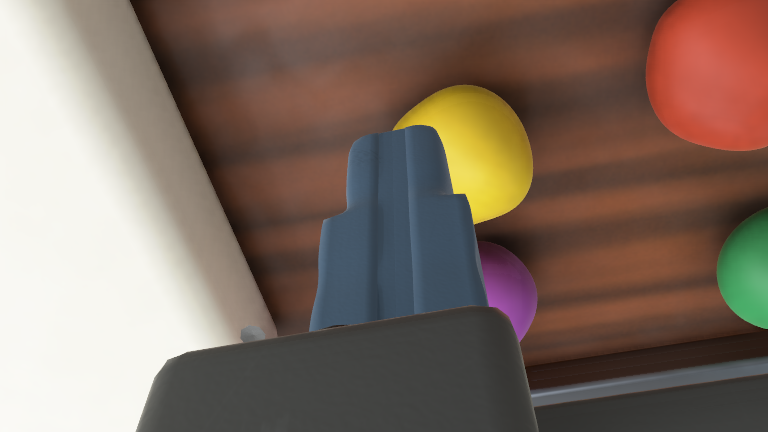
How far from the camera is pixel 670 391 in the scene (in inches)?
2.77

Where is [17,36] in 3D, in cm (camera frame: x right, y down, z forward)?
(-9.2, -4.5, 17.0)

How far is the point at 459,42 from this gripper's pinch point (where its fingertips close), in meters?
0.088

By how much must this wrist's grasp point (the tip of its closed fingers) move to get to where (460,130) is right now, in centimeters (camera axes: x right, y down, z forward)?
(1.8, -1.8, 5.0)

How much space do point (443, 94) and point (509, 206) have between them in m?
0.042

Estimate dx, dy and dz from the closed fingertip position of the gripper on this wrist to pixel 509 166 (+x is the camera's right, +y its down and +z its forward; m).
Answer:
(0.034, -0.007, 0.051)

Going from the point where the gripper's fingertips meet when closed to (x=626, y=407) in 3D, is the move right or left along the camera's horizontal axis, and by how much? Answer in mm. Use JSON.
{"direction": "right", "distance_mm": 20}

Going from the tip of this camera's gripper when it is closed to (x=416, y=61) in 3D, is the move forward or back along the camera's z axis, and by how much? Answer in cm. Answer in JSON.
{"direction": "forward", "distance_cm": 7.4}

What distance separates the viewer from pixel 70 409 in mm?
255

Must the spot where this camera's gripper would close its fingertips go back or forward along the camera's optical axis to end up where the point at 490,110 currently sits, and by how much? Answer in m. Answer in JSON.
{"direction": "forward", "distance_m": 0.053}

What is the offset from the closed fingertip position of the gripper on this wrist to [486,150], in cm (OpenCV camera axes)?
(2.6, -1.2, 4.9)

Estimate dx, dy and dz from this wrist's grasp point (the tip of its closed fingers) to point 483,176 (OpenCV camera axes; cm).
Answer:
(2.6, -0.4, 5.1)

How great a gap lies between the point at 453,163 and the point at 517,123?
0.088 ft

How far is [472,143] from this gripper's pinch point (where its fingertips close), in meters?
0.055

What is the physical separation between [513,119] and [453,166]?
0.026 m

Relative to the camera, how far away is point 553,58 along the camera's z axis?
231mm

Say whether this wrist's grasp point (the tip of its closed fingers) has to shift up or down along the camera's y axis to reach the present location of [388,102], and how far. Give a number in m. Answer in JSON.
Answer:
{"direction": "up", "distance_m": 0.032}

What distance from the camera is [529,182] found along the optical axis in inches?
8.64

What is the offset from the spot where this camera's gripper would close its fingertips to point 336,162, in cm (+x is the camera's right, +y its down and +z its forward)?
(-2.3, -1.2, 9.8)

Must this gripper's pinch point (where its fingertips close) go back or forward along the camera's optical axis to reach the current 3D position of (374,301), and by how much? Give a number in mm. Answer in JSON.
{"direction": "back", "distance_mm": 53}
